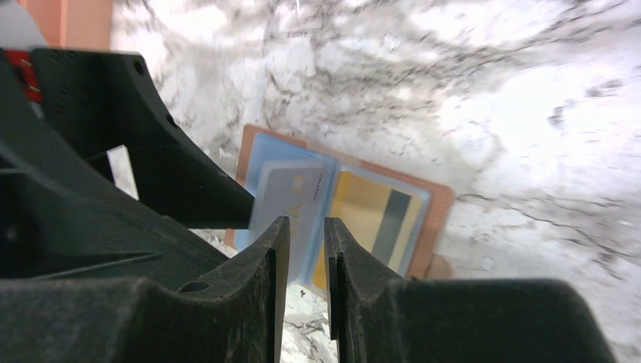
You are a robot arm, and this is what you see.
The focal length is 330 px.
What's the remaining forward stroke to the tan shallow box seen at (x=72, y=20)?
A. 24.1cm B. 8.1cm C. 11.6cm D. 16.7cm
A.
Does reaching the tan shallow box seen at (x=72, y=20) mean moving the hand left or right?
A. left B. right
A.
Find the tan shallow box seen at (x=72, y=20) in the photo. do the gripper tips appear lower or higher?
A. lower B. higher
A.
